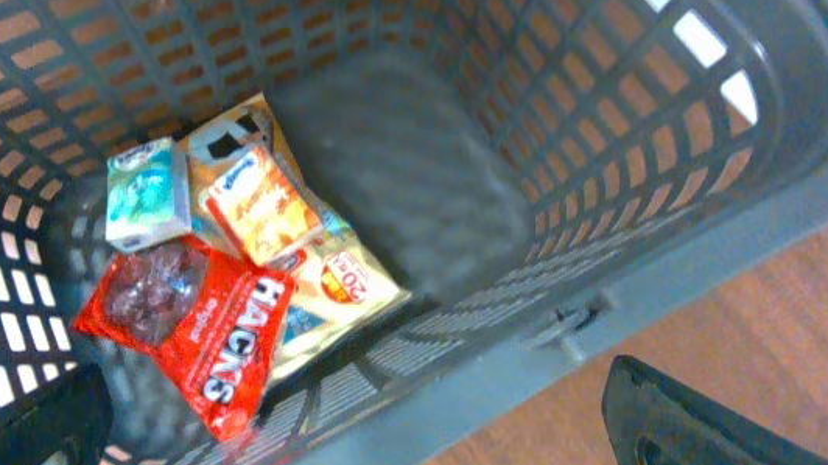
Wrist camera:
### How much more forward travel do the fingers need to be level with the blue-green tissue pack?
It's 25.7 cm.

### to reach the blue-green tissue pack do the jaws go right? (Y/N)
N.

### Is the red snack packet beyond where the jaws end up after a 10 cm advance along their pointing direction? (Y/N)
Y.

### Relative to the gripper, is the grey basket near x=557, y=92 on the left? (Y/N)
N.

### If you want to line up with the red snack packet, is it a left or a right move?
Left, as far as I can tell.

